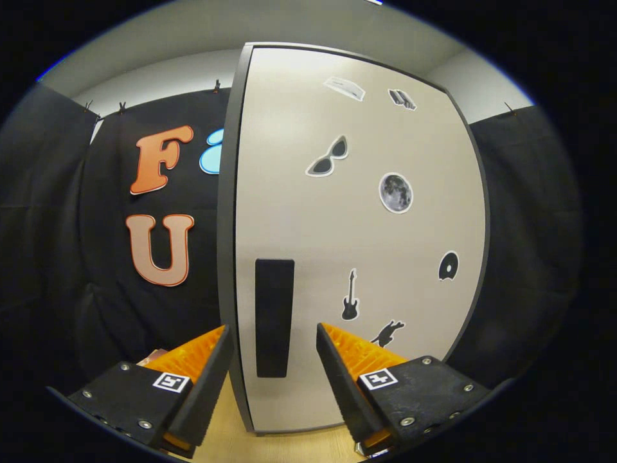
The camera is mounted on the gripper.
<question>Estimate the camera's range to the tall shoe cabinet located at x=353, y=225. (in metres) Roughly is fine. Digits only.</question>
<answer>0.20</answer>
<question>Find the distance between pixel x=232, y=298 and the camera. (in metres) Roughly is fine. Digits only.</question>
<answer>0.18</answer>
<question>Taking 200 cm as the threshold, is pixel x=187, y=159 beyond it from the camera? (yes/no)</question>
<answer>No</answer>
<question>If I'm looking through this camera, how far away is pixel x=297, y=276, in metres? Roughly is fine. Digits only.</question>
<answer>0.19</answer>
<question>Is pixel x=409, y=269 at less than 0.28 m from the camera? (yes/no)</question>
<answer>Yes</answer>
